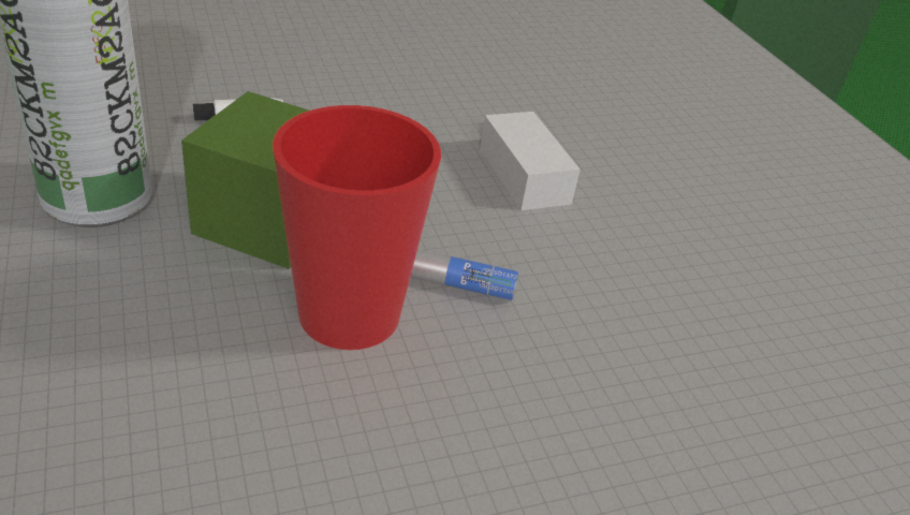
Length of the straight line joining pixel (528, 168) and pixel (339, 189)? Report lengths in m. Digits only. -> 0.17
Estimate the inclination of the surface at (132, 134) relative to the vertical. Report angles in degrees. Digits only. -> 0
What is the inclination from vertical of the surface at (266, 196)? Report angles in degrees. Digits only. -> 0
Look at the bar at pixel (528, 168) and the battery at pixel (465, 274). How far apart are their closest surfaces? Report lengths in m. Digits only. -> 0.07
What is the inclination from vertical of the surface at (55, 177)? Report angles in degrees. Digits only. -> 0
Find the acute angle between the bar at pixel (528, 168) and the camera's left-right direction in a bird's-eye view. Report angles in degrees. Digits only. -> 70
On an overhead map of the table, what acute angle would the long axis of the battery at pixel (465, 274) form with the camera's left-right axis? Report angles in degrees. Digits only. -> 12
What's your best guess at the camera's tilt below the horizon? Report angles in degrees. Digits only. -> 39
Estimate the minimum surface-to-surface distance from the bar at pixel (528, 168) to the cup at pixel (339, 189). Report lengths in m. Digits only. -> 0.10
